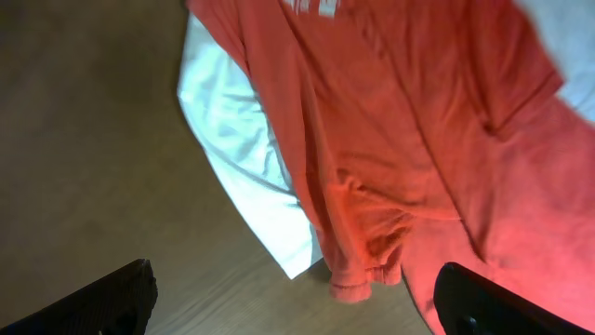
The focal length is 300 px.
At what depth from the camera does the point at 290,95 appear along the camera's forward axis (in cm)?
27.2

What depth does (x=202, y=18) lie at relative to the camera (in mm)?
268

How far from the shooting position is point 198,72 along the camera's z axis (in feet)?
0.91

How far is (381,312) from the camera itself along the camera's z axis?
330 millimetres

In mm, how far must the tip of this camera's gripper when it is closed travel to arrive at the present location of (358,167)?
202

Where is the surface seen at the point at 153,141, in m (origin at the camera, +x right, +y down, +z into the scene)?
(-0.142, -0.025, 0.303)

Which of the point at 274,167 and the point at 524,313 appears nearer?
the point at 524,313

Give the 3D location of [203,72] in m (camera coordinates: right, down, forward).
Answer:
(-0.085, -0.087, 0.279)

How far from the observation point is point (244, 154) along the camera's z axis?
0.971 ft

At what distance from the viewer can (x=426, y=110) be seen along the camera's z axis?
27.9 cm

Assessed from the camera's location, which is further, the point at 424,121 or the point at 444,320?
the point at 424,121

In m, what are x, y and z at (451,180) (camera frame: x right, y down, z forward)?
(0.152, 0.014, 0.291)

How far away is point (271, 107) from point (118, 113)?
156 millimetres

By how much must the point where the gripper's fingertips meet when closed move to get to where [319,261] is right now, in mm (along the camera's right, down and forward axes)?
(26, 66, 226)

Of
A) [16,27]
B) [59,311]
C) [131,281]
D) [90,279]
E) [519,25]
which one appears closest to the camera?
[59,311]

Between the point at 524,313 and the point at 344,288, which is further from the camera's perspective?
the point at 344,288

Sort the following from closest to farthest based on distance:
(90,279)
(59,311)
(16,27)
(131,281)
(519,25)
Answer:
(59,311) → (131,281) → (519,25) → (16,27) → (90,279)

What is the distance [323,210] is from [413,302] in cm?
15.2

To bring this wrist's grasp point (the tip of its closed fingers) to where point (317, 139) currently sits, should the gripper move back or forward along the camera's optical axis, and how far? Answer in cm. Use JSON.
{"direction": "forward", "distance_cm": 17.5}

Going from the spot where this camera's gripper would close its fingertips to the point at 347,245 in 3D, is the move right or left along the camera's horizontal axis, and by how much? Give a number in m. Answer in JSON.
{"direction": "right", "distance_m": 0.049}

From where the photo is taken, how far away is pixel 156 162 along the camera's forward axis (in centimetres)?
30.7

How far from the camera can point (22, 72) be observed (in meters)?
0.29

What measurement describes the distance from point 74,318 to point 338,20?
27.7 centimetres

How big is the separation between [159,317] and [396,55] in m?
0.37

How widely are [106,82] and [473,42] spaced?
0.35 metres

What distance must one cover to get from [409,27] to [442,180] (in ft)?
0.48

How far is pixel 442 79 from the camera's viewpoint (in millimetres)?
275
